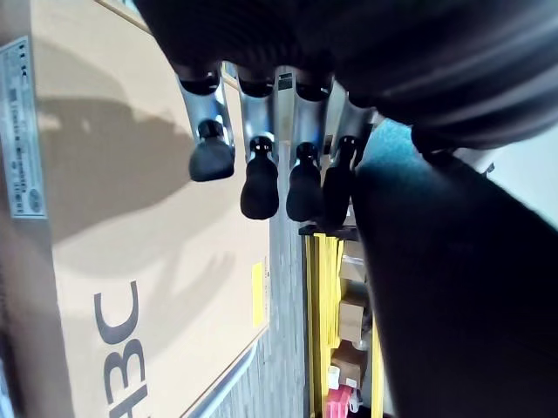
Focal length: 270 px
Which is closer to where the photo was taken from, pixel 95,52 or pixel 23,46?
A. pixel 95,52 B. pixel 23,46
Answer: B
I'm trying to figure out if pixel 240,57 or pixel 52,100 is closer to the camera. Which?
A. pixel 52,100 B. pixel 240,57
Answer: B
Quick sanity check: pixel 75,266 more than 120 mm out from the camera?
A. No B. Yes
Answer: B
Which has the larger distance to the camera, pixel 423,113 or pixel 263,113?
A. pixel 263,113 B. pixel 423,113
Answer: A
